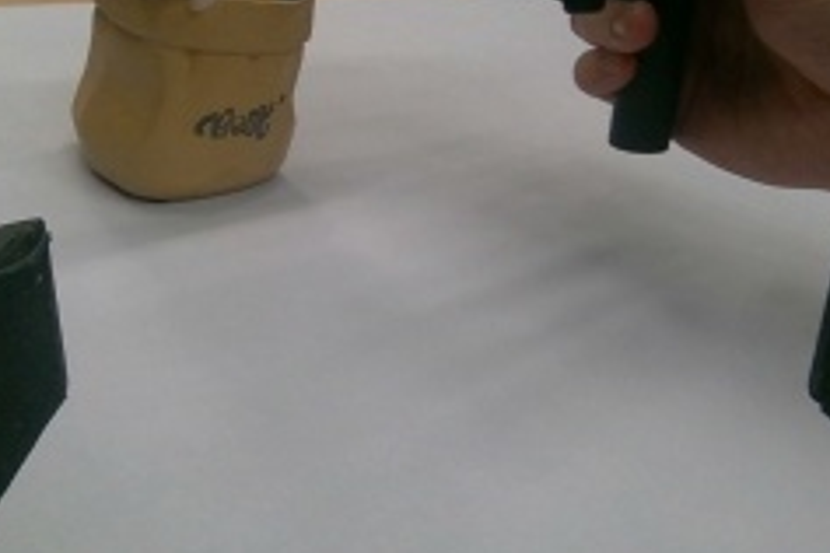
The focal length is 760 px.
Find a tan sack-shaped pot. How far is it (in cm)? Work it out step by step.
Pixel: (183, 103)
Edge pixels: (89, 57), (292, 93)
Size in pixels = sqrt((292 - 89)^2 + (93 - 57)^2) = 206 px
Physical size ≈ 7.4 cm
Depth = focal length * physical size / size in pixels = 760 * 7.4 / 206 = 27.3 cm
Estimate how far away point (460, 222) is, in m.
0.320
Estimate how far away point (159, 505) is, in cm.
17.4
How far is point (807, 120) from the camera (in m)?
0.268
